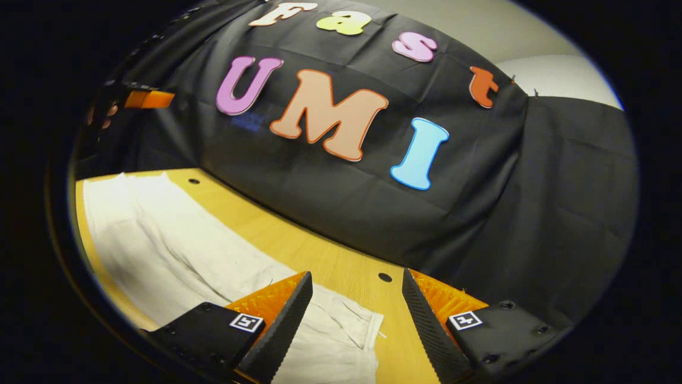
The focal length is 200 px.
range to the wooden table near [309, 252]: 0.580 meters
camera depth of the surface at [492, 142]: 0.633 meters
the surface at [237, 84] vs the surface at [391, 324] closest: The surface at [391, 324]
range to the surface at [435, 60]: 0.559 meters
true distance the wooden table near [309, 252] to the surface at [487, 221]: 0.777 meters
